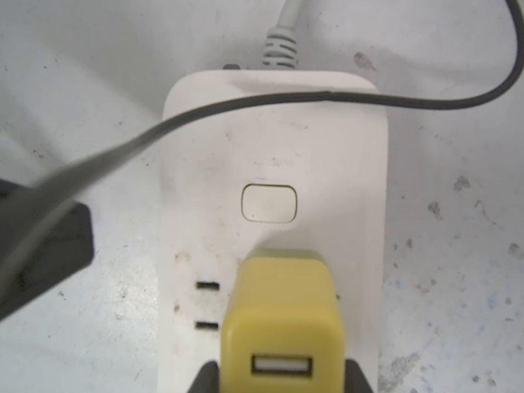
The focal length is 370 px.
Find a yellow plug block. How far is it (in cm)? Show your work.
Position in the image: (281, 330)
Edges: (220, 376), (343, 379)
Size in pixels = sqrt((343 - 220)^2 + (379 - 376)^2) = 123 px
Real size ≈ 2.5 cm
Depth = focal length * real size / size in pixels = 370 * 2.5 / 123 = 7.5 cm
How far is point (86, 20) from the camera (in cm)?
15.0
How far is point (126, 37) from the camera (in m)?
0.149
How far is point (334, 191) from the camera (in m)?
0.115
